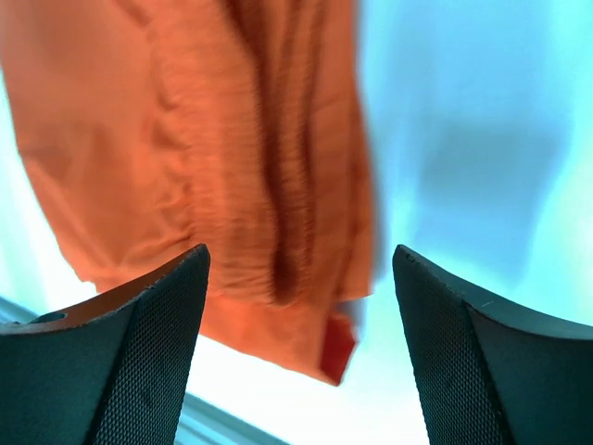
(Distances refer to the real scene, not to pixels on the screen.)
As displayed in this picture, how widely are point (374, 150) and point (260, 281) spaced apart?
0.280ft

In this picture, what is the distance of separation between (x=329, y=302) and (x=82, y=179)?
7.88 inches

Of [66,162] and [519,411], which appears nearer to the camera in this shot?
[519,411]

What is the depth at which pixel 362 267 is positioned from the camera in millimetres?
184

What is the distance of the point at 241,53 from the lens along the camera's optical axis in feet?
0.538

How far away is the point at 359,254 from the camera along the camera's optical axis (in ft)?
0.602

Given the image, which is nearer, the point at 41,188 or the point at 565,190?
the point at 565,190

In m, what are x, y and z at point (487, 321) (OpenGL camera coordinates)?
(0.038, -0.021, -0.074)

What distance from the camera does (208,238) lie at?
195mm

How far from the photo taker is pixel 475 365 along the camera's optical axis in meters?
0.079

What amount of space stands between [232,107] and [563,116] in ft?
0.455

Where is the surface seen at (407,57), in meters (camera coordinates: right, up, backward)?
(0.047, 0.072, -0.161)

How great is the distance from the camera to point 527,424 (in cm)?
6.3

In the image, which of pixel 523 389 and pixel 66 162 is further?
pixel 66 162

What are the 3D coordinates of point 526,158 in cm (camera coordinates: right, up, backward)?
(9.1, 2.5, -14.7)

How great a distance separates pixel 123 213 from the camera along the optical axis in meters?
0.249

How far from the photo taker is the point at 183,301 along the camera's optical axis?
11.4 centimetres

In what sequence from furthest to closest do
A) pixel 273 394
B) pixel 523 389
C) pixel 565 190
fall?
pixel 273 394
pixel 565 190
pixel 523 389

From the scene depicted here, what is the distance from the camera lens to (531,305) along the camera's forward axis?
0.519 ft

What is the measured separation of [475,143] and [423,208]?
0.118ft

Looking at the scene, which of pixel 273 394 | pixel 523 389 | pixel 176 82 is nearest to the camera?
pixel 523 389

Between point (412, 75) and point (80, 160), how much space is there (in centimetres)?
23.6

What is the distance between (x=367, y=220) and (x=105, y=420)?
135 mm
